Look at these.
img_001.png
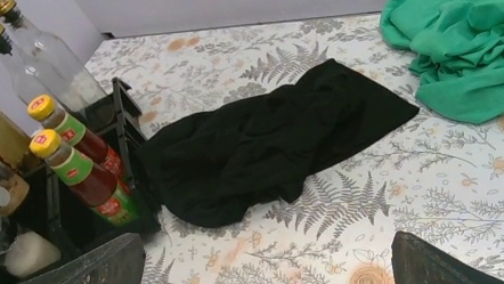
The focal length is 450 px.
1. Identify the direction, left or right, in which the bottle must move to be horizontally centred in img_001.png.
right
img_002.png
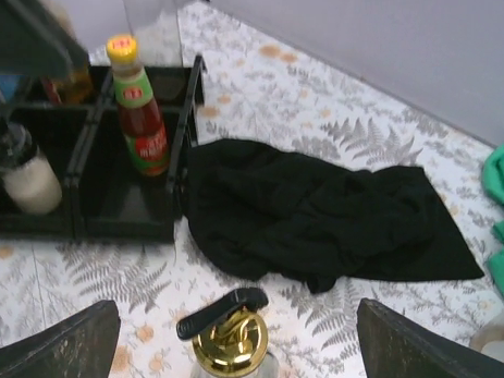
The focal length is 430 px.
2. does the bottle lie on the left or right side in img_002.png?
left
